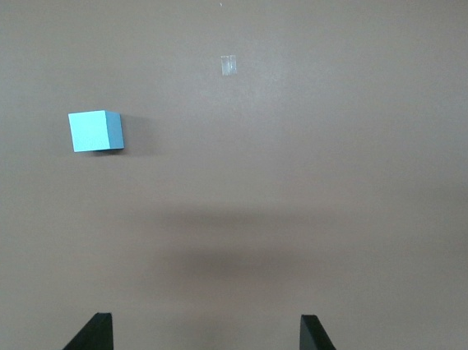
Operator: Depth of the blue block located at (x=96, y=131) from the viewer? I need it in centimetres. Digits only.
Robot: 49.9
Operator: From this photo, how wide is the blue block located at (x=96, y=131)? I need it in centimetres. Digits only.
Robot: 7.7
